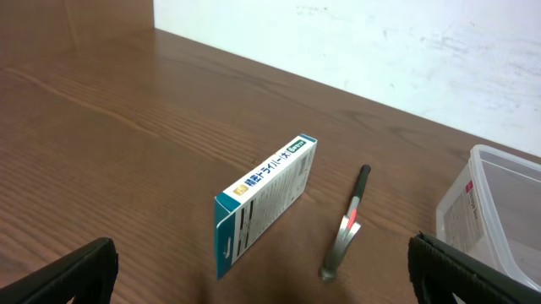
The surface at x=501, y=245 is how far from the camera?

19.5 centimeters

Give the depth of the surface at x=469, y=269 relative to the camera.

6.7 centimeters

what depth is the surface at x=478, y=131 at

54.8 centimeters

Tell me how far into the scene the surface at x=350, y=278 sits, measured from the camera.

26.3 centimeters

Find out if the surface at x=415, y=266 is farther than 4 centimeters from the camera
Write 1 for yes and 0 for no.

1

